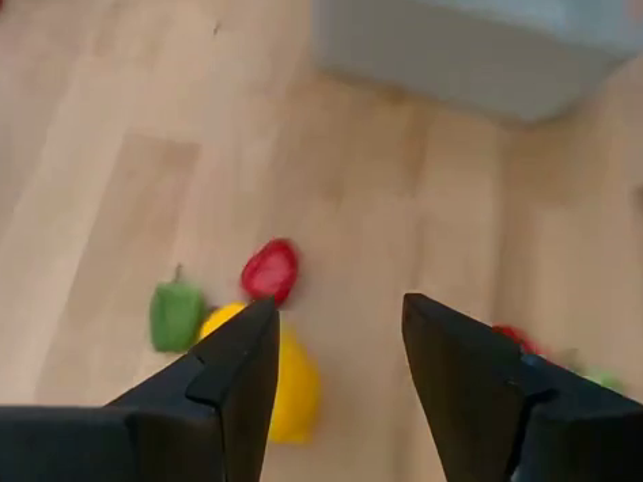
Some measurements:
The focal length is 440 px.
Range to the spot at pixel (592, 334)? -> 25.3cm
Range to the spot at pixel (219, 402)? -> 5.8cm
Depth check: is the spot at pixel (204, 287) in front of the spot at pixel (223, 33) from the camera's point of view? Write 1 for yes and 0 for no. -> 1
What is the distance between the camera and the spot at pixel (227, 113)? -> 27.4cm
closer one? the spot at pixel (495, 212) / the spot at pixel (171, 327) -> the spot at pixel (171, 327)
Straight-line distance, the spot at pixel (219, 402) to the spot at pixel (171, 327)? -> 17.0cm
